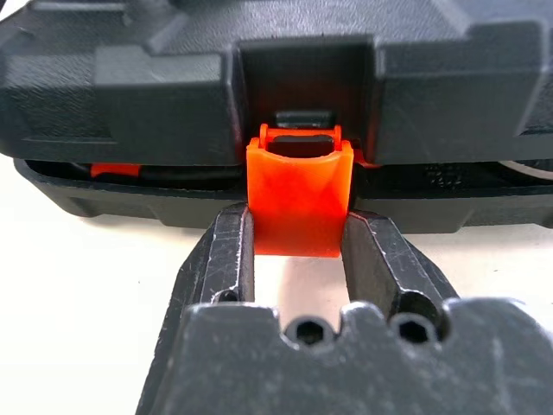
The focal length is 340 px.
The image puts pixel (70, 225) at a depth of 15 centimetres.
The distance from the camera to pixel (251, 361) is 5 centimetres.
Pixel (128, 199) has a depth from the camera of 13 centimetres.
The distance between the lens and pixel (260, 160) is 9 centimetres.
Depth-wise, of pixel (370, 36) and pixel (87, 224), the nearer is pixel (370, 36).
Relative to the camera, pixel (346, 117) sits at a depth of 9 centimetres.
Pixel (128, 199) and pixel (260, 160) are 6 centimetres apart.
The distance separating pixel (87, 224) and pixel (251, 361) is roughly 13 centimetres.
